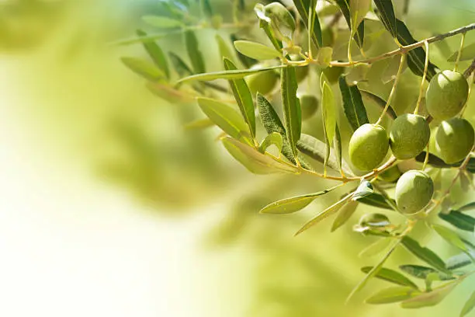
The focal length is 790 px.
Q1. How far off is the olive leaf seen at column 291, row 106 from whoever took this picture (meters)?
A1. Roughly 0.363 metres.

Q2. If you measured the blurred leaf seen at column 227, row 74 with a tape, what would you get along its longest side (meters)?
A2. It's about 0.045 metres long.

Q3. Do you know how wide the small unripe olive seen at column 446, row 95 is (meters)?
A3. Looks like 0.017 metres.

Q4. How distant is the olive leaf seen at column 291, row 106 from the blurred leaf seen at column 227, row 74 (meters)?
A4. 0.043 metres

